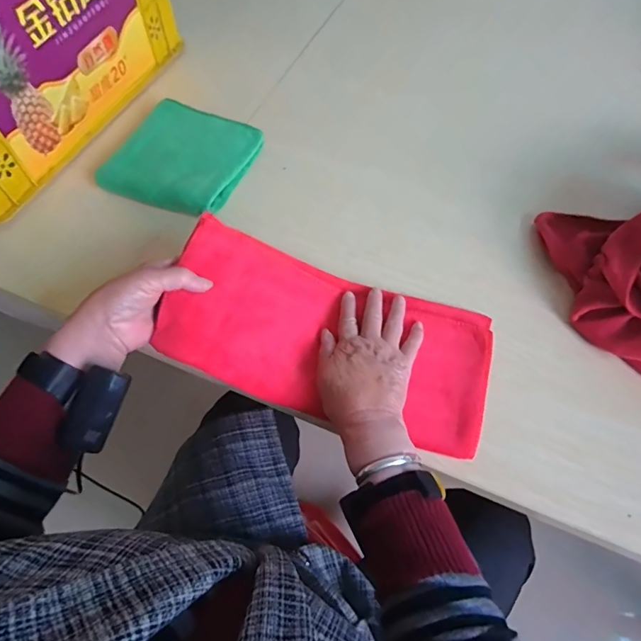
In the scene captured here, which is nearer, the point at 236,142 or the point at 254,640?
the point at 254,640

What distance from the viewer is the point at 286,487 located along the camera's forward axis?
1.771ft

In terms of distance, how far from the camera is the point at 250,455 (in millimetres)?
557

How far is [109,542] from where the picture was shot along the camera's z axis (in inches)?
9.47

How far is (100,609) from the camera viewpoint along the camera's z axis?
19.2 cm

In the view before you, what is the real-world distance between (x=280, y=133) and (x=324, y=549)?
58.7 cm

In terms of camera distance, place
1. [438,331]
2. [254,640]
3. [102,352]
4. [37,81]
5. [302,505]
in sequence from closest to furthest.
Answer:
[254,640], [102,352], [438,331], [37,81], [302,505]

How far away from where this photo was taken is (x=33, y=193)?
59.9 centimetres

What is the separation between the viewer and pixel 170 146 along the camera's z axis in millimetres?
603

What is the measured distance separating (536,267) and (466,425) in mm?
253

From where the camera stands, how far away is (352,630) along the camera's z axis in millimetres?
227

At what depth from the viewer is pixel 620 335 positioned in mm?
441

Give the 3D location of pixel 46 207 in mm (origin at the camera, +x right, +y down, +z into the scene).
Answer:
(-365, -149, 585)

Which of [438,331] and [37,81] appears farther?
[37,81]

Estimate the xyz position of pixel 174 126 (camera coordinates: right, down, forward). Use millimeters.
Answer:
(-201, -265, 611)

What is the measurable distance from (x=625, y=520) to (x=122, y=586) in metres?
0.414

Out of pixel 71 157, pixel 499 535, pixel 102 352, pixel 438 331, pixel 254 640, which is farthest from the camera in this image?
pixel 71 157

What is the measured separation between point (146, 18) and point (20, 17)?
23.7 cm

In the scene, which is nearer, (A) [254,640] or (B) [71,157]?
(A) [254,640]

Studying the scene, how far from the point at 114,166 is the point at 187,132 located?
10.8cm

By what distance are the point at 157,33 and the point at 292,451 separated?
711 millimetres

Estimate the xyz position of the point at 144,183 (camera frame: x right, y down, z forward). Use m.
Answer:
(-0.234, -0.180, 0.584)

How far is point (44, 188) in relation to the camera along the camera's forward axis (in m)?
0.602
